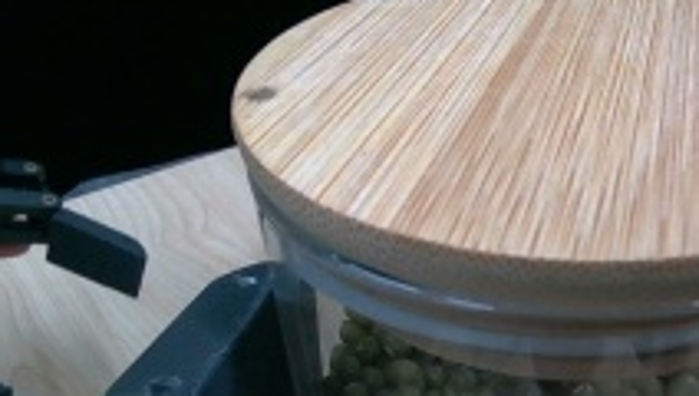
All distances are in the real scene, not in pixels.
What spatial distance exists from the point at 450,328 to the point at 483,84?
0.029 meters

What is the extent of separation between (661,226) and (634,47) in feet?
0.109

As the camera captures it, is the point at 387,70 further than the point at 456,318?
Yes

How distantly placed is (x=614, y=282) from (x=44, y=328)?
1.198ft

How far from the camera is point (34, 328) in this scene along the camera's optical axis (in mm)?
371

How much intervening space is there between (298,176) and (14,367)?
32.9 cm

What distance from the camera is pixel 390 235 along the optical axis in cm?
5.4

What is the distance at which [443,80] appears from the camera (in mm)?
75

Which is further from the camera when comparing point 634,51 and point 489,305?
point 634,51

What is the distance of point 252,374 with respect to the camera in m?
0.079

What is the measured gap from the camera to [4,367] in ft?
1.141

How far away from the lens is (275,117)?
71 millimetres

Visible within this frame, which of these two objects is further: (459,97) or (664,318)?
(459,97)

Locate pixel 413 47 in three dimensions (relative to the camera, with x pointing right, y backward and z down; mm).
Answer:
(7, -82, -17)

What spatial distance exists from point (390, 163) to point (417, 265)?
1.2 centimetres

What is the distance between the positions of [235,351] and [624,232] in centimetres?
4.3

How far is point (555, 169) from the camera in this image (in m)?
0.059

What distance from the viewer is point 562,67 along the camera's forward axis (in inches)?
2.95

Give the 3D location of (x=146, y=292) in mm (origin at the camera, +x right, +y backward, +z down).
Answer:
(-103, -390, 49)

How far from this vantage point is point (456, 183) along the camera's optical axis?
59 millimetres

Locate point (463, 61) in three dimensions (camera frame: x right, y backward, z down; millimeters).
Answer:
(13, -78, -15)
